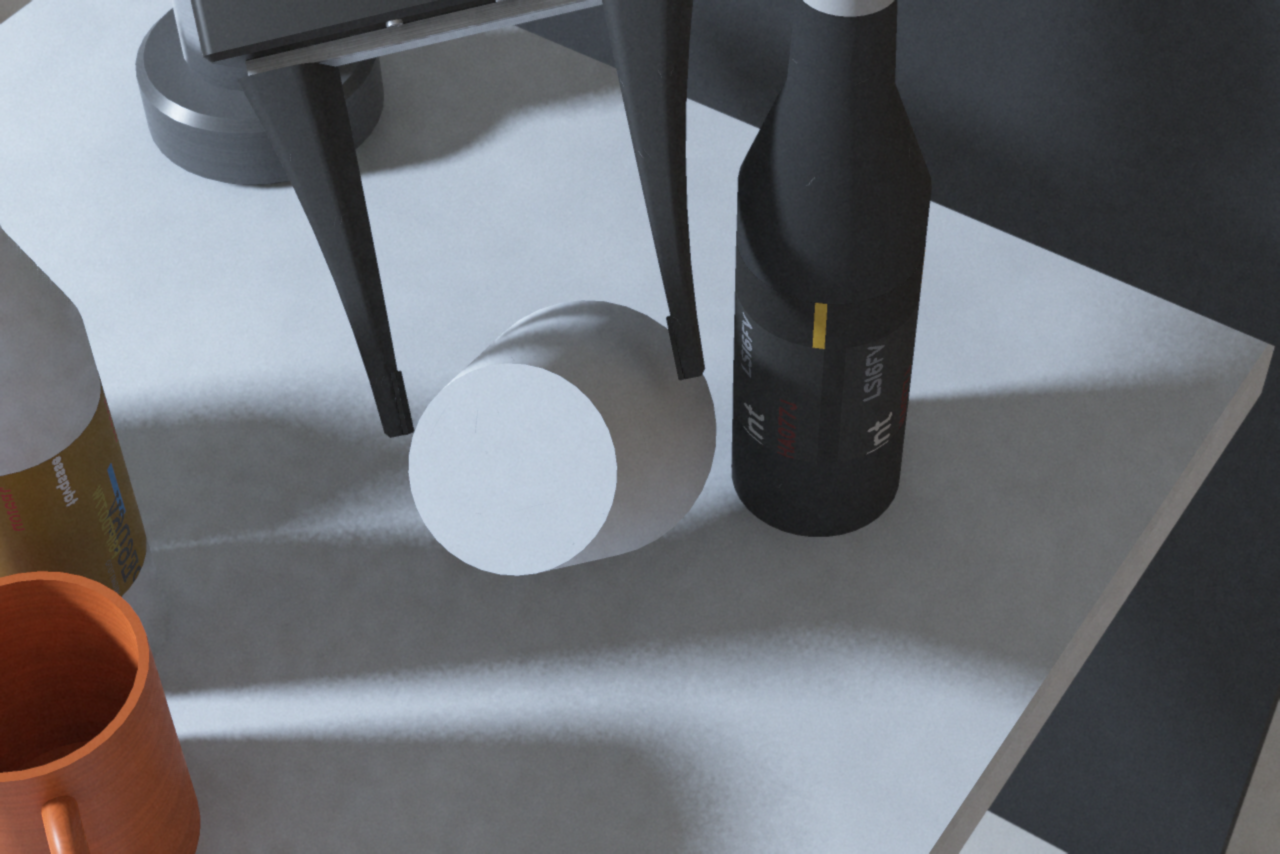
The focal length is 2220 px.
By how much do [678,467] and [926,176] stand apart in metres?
0.12

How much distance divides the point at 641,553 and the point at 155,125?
0.28 metres

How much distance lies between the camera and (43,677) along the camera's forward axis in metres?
0.69

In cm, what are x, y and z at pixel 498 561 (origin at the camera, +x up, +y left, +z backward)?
(-3.8, 4.0, -62.9)

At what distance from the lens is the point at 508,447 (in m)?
0.63

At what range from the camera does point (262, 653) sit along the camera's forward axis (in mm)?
742

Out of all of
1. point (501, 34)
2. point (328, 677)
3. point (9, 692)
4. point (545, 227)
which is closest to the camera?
point (9, 692)

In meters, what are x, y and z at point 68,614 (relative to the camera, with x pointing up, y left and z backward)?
(-0.056, 0.171, -0.664)

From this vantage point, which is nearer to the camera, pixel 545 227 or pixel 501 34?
pixel 545 227

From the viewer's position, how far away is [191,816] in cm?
68.5

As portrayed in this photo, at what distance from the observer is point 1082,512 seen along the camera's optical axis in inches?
30.58

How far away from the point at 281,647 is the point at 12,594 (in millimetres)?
113

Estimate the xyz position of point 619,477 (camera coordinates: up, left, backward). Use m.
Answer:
(-0.014, 0.006, -0.624)

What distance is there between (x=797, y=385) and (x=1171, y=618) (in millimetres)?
658

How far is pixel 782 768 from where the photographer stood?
2.327ft

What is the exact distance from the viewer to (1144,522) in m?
0.77

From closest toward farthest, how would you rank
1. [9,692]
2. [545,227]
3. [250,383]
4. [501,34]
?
[9,692] < [250,383] < [545,227] < [501,34]

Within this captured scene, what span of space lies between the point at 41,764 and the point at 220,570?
93mm

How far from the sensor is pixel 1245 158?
1.05m

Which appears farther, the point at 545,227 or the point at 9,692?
the point at 545,227

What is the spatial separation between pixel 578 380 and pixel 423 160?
301 millimetres

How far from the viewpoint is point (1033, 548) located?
2.515 feet

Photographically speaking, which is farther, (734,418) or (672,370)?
(734,418)
